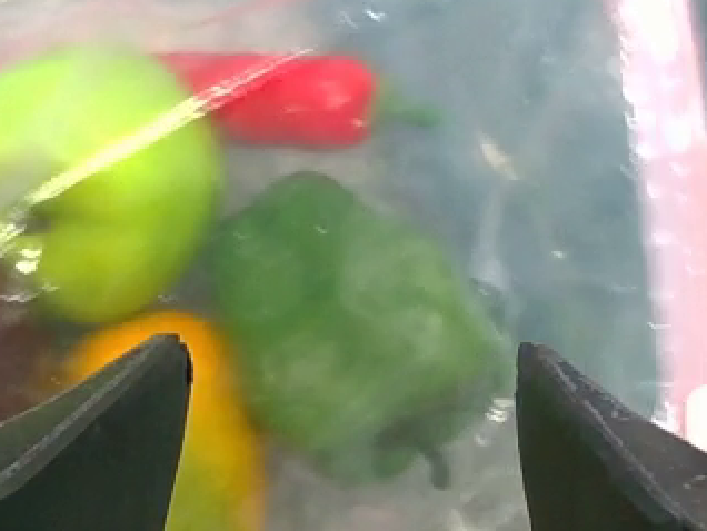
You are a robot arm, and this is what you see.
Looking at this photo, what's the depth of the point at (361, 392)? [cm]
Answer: 22.0 centimeters
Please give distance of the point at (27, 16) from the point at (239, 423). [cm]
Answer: 19.5 centimeters
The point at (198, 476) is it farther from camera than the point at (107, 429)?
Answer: yes
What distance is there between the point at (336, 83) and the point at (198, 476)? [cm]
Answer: 12.4 centimeters
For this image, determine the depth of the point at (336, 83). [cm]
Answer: 26.6 centimeters
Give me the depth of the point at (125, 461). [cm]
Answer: 11.5 centimeters
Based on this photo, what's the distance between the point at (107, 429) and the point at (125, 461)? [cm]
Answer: 0.9 centimeters
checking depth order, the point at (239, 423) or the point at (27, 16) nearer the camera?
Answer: the point at (239, 423)
